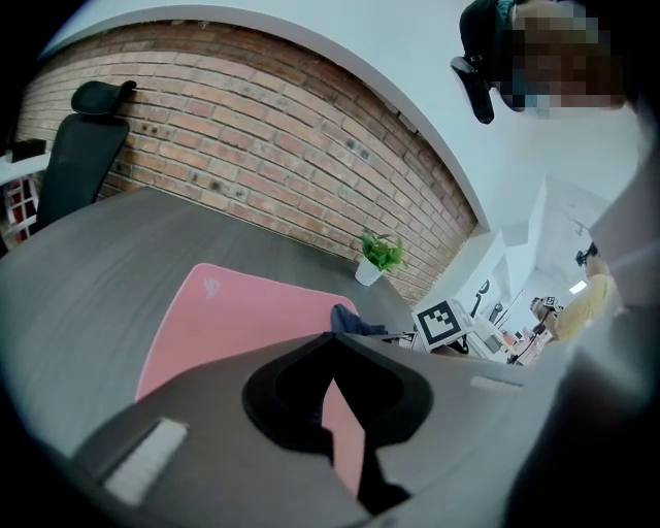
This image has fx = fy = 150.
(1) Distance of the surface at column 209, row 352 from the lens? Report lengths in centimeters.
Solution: 15.7 cm
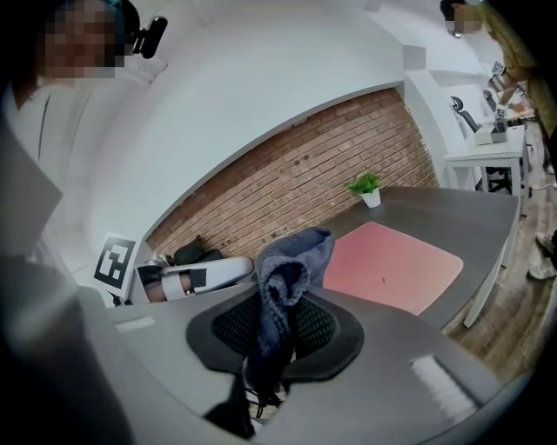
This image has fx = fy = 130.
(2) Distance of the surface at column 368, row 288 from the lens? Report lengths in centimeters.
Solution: 27.0 cm
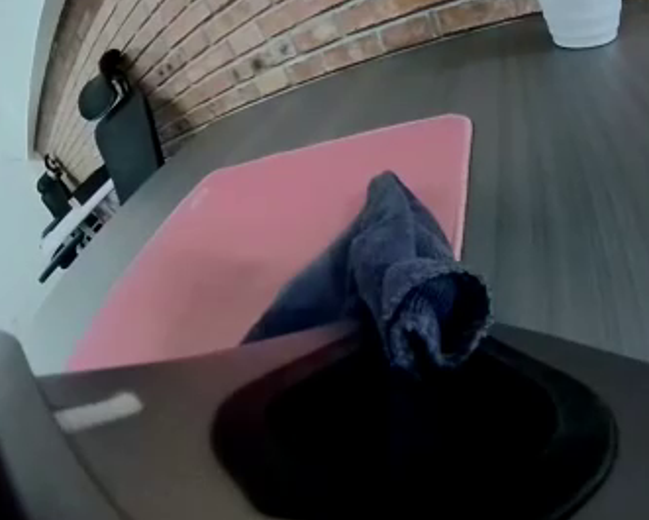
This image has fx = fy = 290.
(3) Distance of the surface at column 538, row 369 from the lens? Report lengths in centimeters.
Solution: 6.2 cm
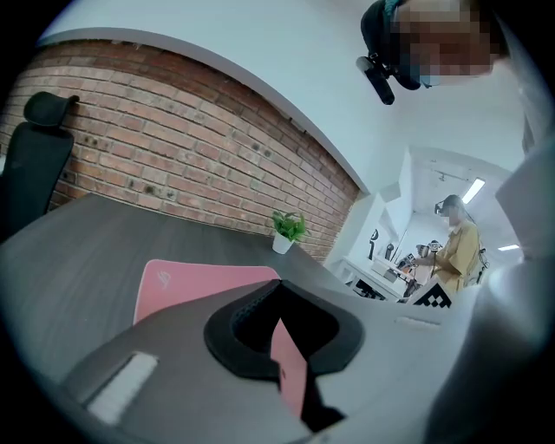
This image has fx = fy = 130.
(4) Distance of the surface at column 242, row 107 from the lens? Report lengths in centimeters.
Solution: 48.6 cm
